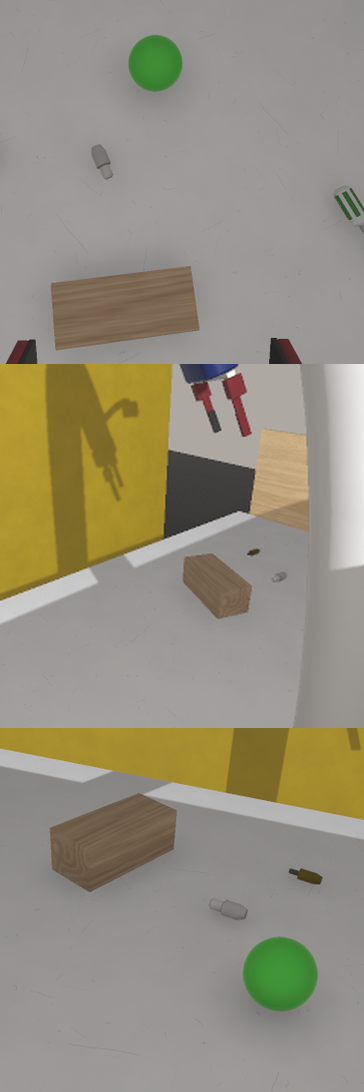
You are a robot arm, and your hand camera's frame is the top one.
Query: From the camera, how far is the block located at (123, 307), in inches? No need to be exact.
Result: The range from the camera to the block located at (123, 307) is 14 inches.
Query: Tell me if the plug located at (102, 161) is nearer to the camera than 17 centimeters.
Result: Nope
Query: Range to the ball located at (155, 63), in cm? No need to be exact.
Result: Measured from the camera, the ball located at (155, 63) is 42 centimeters away.
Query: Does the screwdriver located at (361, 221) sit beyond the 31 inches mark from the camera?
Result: Nope
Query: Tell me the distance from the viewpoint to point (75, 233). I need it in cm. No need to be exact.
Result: Measured from the camera, point (75, 233) is 42 centimeters away.
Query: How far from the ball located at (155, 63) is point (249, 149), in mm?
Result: Going straight from point (249, 149) to the ball located at (155, 63) covers 138 millimeters.
